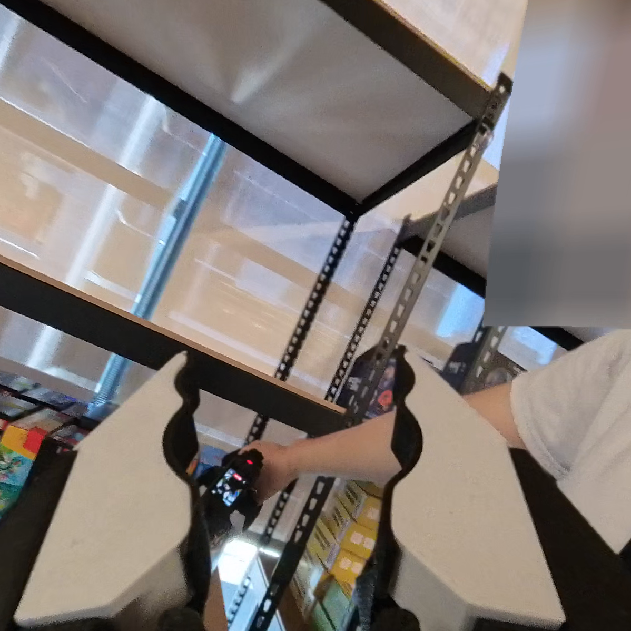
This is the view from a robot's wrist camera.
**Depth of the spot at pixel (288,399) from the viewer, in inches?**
26.4 in.

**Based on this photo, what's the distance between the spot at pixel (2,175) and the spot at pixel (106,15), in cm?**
44.9 cm.

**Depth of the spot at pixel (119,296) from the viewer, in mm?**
1175 mm.

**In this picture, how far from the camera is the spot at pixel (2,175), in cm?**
111.5 cm.

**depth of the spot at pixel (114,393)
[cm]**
114.6 cm.

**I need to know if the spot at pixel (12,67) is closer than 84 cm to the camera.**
No.

